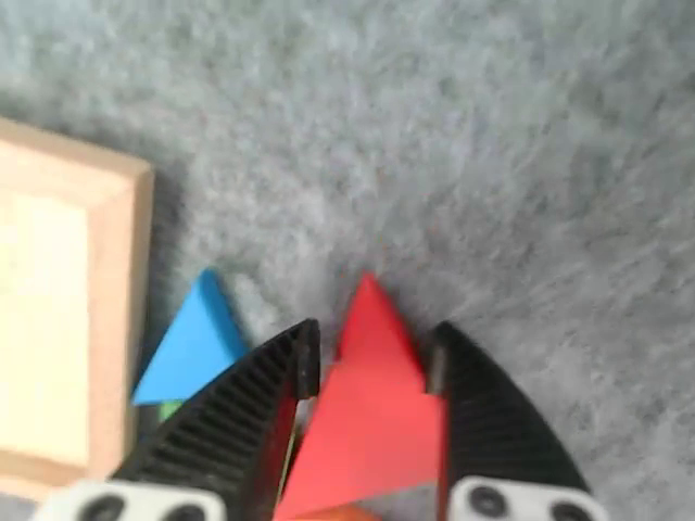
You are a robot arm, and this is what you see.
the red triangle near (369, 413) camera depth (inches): 4.9
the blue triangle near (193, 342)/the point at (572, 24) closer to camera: point at (572, 24)
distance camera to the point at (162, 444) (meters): 0.084
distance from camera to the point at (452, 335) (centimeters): 11.4
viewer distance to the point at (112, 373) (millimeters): 124
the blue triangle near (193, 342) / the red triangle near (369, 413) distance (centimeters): 4.7
